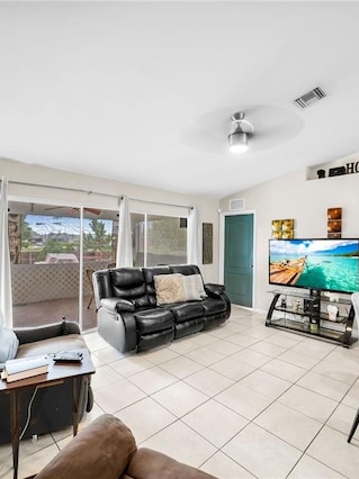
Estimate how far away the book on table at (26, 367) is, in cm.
153.5
